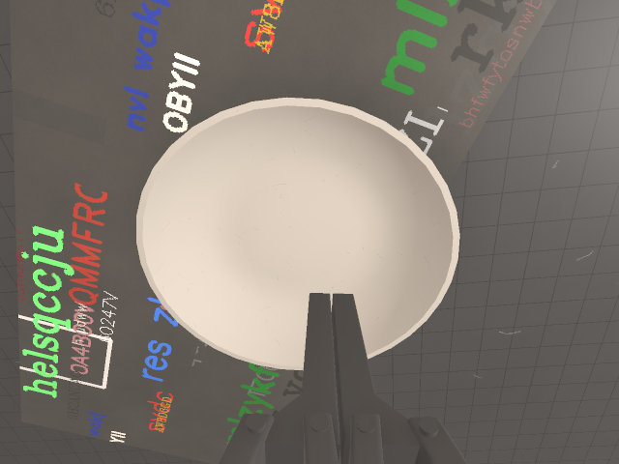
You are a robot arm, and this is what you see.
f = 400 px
Question: Which one is less deep in the scene, the bowl @ (295, 227) or the spot at pixel (291, 78)? Return JSON.
Answer: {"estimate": "spot at pixel (291, 78)"}

Question: Which one is closer to the lens, the spot at pixel (124, 402) or the spot at pixel (114, 58), in this image? Return JSON.
Answer: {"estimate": "spot at pixel (114, 58)"}

Question: please estimate depth for the spot at pixel (41, 27)
Use inches. Return JSON.
Answer: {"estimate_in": 6.5}

